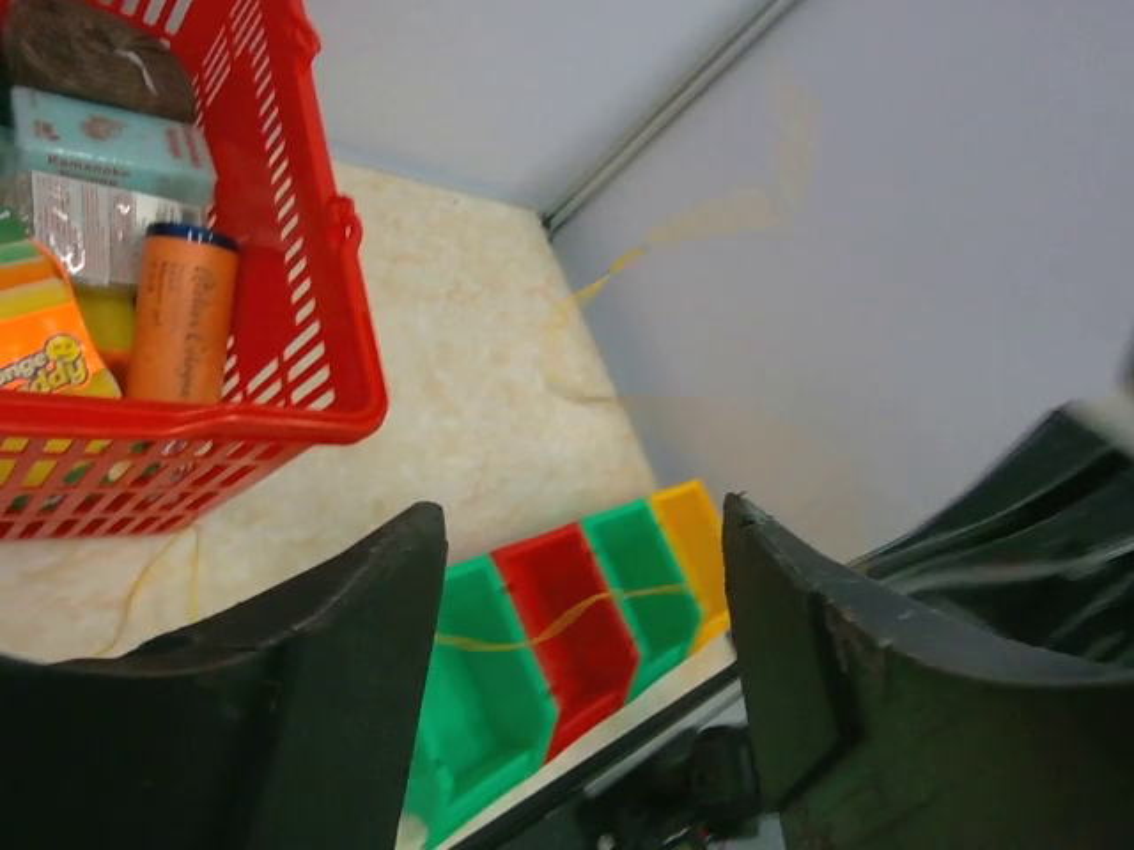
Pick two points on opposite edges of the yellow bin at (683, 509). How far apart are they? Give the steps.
Actual size ≈ 17.9 cm
Opposite edges: (677, 485), (720, 633)
Apparent size = √((720 - 677)² + (633 - 485)²) = 154 px
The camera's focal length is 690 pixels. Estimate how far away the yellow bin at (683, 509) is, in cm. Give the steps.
Distance from the camera = focal length · actual size / apparent size = 690 · 17.9 / 154 = 80.2 cm
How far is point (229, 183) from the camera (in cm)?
49.7
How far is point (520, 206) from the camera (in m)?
1.037
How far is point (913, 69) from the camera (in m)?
0.779
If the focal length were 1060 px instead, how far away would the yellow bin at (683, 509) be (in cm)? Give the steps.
Distance from the camera = focal length · actual size / apparent size = 1060 · 17.9 / 154 = 123.2 cm
